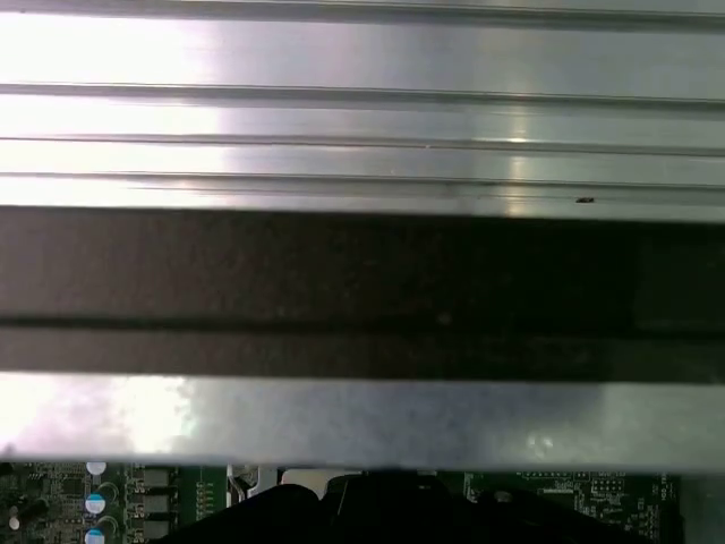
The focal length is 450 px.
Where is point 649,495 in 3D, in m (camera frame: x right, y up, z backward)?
(0.119, -0.090, -0.183)

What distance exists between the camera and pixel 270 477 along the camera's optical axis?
0.175m

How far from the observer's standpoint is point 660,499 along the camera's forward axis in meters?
0.183

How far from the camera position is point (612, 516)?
18.3cm

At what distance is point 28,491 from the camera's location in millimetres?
180

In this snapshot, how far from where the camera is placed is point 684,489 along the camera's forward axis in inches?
7.74

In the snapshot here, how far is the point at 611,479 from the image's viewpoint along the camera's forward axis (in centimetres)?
18.4

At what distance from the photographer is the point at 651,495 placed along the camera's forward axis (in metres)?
0.183

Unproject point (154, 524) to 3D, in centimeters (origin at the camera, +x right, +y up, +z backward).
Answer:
(-8.1, -9.7, -17.5)

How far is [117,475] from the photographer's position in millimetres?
181

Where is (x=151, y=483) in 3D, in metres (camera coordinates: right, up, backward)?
(-0.082, -0.081, -0.175)

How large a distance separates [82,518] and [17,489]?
1.12 inches

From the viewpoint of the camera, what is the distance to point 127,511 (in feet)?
0.589
